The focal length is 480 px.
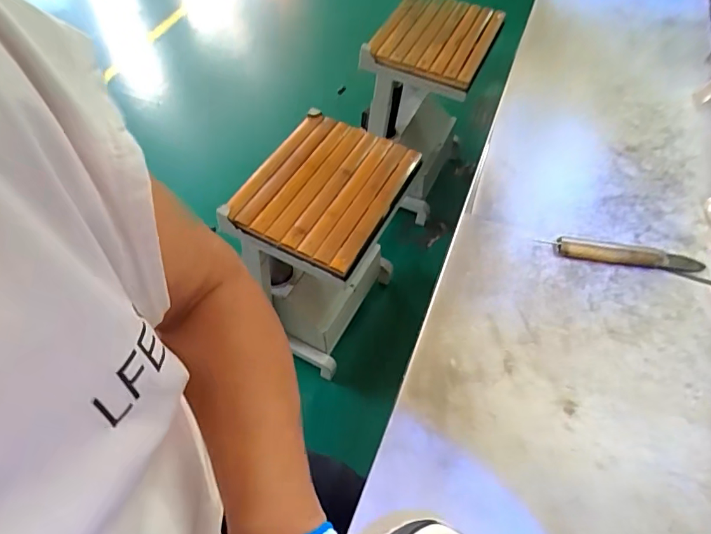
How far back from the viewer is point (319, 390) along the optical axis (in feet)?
4.082

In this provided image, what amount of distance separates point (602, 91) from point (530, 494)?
0.646 meters

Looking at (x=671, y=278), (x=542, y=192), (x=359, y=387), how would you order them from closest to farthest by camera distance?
(x=671, y=278) → (x=542, y=192) → (x=359, y=387)

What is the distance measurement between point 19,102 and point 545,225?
55.8cm

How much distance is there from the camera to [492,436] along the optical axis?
448 millimetres

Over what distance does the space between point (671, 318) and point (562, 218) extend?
164mm

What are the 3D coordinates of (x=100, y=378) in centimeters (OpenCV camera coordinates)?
(-13.1, 5.7, 23.5)

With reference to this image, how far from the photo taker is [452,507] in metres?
0.410

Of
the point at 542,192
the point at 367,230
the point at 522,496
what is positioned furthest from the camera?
the point at 367,230

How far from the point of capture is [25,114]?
0.648 ft

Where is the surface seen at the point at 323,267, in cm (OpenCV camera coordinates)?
(-6.0, 0.3, 87.9)

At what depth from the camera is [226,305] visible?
13.75 inches

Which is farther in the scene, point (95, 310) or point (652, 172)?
point (652, 172)

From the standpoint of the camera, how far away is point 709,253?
611 millimetres

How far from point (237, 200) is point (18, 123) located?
0.757 metres

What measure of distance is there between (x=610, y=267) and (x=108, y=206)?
54.1cm

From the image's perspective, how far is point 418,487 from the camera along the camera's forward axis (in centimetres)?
41.9

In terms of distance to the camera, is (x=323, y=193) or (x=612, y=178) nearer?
(x=612, y=178)

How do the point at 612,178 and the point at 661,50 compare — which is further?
the point at 661,50

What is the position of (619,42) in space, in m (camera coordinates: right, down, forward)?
(0.451, -0.383, 0.889)

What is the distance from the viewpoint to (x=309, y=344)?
1.207 m

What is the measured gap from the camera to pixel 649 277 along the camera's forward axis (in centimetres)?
57.9

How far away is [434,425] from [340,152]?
718 millimetres
